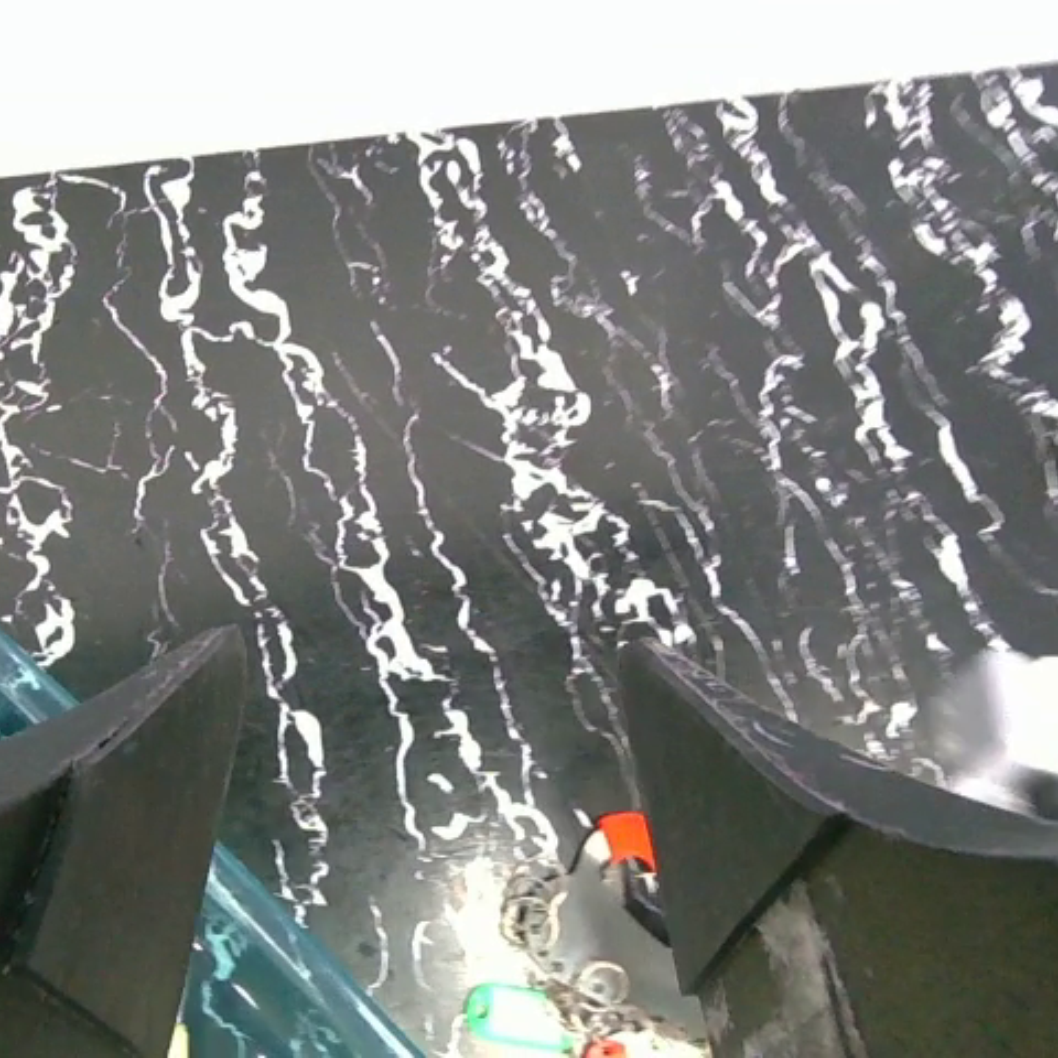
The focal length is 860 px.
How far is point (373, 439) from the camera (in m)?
0.453
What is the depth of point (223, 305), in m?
0.466
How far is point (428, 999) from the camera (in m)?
0.366
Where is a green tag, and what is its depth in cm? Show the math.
Position in the image: (512, 1015)
Endpoints: (465, 1008), (559, 1022)
Size in the image = √((559 - 465)² + (1022 - 1008)²) = 95 px
True size ≈ 4.2 cm
Depth = focal length · true size / size in the image = 860 · 4.2 / 95 = 38.0 cm
